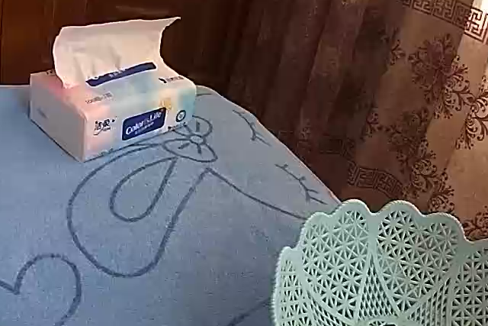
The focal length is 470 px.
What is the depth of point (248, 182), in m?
0.396
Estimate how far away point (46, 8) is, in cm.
115.7
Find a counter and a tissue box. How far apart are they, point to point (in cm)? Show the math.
Counter: at (120, 193), depth ≈ 35.1 cm
Tissue box: at (112, 109), depth ≈ 37.2 cm
Difference across the image ≈ 6.9 cm
Depth difference = 37.2 − 35.1 = 2.1 cm
Straight-line distance = √(difference across the image² + depth difference²) = √(6.9² + 2.1²) = 7.2 cm
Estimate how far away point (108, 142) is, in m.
0.385
